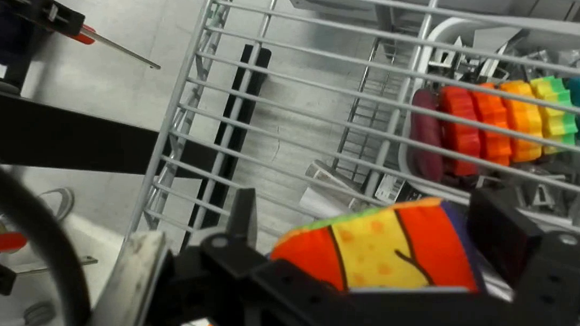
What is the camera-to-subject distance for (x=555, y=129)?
532 millimetres

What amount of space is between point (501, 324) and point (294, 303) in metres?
0.042

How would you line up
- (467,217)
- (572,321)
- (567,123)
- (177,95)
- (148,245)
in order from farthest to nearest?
(567,123) > (177,95) > (467,217) > (148,245) > (572,321)

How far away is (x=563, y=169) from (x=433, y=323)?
1.939 feet

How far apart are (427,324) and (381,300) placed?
0.46 inches

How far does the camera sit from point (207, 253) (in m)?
0.113

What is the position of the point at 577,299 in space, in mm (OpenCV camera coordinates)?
(63, 30, 85)

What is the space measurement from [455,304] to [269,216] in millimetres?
936

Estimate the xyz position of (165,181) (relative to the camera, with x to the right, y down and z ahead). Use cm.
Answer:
(-9.5, 1.4, 30.2)

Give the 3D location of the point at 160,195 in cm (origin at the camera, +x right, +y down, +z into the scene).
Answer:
(-10.0, 2.5, 30.5)

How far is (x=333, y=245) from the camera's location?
14.6cm

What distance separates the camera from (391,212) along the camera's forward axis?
14.6 cm

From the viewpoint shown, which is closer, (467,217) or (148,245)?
(148,245)

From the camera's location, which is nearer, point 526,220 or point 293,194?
point 526,220

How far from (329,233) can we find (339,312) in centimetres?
6.8

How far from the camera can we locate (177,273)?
11.1cm

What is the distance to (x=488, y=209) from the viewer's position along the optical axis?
0.477 ft

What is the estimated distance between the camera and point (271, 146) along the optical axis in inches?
40.81

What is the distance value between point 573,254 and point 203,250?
104 mm

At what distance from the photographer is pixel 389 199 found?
0.701 meters

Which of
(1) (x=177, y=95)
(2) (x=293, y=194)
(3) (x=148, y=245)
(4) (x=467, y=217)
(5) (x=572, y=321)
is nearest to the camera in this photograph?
(5) (x=572, y=321)

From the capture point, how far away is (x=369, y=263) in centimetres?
14.1

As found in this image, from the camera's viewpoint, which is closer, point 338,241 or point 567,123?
point 338,241
